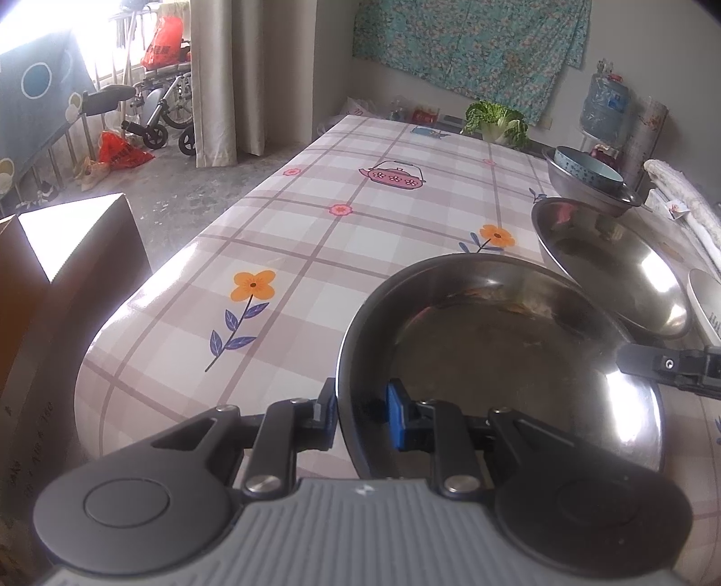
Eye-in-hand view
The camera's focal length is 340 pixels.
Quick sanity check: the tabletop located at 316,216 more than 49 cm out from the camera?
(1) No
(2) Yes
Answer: 1
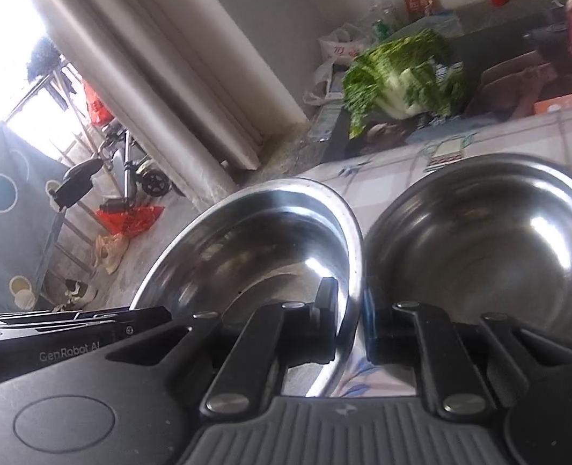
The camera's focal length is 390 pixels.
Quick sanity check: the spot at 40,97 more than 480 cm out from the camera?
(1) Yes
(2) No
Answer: 2
